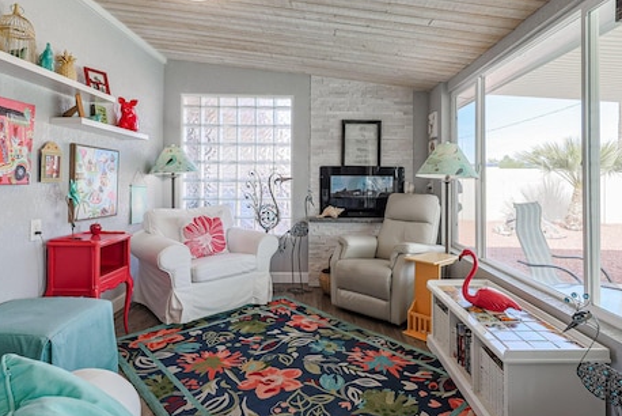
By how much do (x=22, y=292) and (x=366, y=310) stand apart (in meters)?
2.38

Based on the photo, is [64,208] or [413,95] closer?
[64,208]

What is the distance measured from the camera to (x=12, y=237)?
2.29 m

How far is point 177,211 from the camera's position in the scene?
365 cm

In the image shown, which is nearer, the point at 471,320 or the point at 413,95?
the point at 471,320

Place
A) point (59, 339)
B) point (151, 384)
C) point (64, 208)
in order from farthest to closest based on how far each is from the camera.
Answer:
point (64, 208), point (151, 384), point (59, 339)

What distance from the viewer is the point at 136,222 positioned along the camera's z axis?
3.68 metres

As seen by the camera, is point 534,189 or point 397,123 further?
point 397,123

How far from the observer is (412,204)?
3608 mm

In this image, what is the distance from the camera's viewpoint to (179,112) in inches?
167

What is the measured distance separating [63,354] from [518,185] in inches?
113

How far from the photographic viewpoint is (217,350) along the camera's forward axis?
2651 mm

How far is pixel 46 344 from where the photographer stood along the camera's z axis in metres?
1.72

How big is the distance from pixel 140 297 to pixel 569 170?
140 inches

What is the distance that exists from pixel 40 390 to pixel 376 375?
1.99m

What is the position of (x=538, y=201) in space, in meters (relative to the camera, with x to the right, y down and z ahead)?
(1.51, -0.05, 2.37)

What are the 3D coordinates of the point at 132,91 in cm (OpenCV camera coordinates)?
(-171, -113, 356)

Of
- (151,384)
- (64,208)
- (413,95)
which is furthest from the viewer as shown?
(413,95)

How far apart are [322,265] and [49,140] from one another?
272cm

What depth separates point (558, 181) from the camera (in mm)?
2151

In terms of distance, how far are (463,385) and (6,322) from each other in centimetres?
229

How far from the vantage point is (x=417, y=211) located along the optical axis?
3.55 metres

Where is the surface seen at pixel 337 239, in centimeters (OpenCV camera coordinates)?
(29, 32, 392)
